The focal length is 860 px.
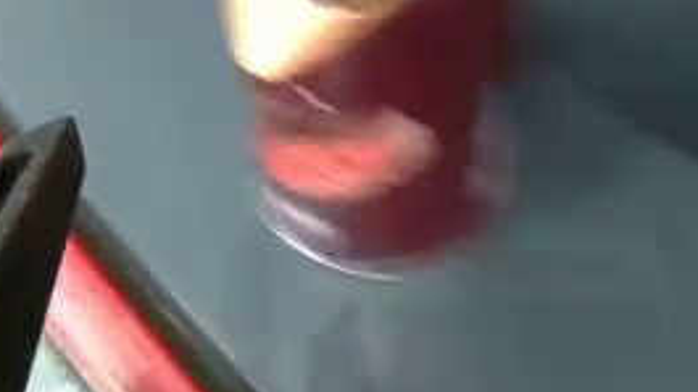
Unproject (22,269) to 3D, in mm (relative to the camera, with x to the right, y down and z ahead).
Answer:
(-38, 8, 99)

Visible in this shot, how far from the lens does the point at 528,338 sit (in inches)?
8.63

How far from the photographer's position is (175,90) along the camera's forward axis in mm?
280

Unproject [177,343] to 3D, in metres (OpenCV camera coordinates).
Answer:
(-0.045, 0.039, 0.227)

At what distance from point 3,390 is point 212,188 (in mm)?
163

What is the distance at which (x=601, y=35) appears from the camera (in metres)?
0.272

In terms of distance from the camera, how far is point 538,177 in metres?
0.246

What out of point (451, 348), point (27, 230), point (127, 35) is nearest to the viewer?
point (27, 230)

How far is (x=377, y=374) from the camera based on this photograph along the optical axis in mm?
217

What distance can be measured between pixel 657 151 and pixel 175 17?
6.57 inches

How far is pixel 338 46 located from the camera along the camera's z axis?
0.148 metres

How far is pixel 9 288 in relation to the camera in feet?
0.314

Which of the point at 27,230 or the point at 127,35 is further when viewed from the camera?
the point at 127,35

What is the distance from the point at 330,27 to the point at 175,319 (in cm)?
11.5

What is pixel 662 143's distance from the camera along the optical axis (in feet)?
0.811

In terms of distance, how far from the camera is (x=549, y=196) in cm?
24.2

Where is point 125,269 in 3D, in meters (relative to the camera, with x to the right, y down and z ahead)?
(-0.062, 0.021, 0.241)

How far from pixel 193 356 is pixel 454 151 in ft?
0.300

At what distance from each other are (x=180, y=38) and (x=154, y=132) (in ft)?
0.135

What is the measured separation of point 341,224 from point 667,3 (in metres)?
0.146

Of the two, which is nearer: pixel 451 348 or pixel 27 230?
pixel 27 230

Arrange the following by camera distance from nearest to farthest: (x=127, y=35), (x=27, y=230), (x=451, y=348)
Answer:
(x=27, y=230) → (x=451, y=348) → (x=127, y=35)

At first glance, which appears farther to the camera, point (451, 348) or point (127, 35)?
point (127, 35)
